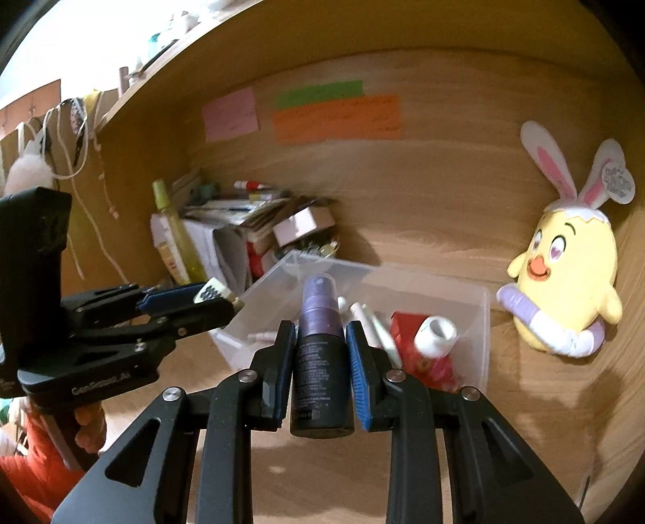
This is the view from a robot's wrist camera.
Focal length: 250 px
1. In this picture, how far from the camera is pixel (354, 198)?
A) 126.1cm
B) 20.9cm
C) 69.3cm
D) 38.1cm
D) 38.1cm
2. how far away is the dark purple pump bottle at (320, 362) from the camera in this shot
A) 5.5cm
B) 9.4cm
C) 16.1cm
B) 9.4cm
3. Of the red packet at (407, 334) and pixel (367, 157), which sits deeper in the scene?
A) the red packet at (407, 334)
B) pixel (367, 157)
B) pixel (367, 157)
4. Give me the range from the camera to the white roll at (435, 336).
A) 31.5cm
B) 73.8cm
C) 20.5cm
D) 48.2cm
C) 20.5cm
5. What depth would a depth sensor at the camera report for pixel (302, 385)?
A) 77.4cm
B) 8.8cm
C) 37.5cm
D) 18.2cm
B) 8.8cm
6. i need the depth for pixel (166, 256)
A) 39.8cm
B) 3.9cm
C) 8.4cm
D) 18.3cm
A) 39.8cm
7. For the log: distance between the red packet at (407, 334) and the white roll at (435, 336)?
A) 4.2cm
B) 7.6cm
A) 4.2cm
